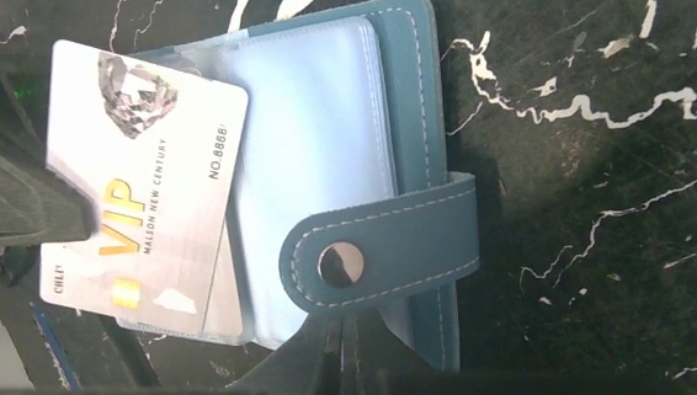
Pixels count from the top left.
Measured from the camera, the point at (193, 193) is 16.4 centimeters away.
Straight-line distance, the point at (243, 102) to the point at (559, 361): 10.9 centimeters.
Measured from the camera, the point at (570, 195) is 11.6 centimeters away.
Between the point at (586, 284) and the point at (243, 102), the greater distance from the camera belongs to the point at (243, 102).
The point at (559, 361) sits 12.5 centimeters from the camera.
